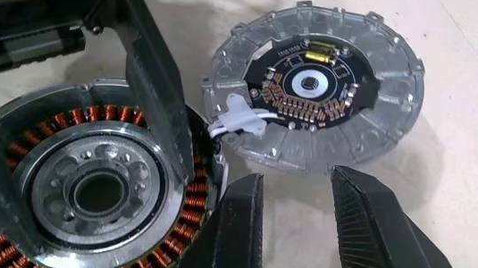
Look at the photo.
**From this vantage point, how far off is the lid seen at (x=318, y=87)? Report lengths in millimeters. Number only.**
150

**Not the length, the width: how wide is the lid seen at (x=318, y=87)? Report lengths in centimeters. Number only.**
8.8

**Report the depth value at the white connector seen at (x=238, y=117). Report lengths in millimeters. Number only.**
140

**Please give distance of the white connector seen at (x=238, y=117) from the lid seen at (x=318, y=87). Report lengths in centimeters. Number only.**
3.7

